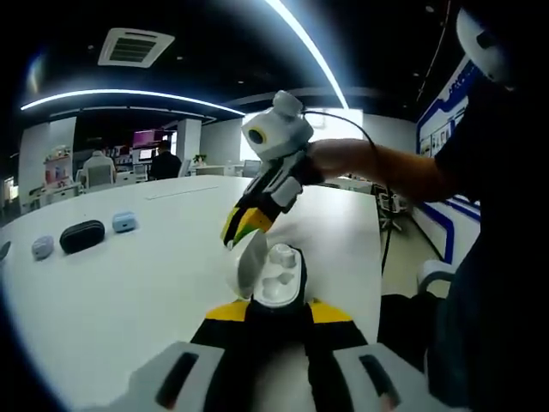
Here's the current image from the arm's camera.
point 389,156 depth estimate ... 22.9 centimetres
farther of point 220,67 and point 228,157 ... point 228,157
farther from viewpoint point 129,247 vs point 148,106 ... point 148,106
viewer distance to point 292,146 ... 20.2 centimetres
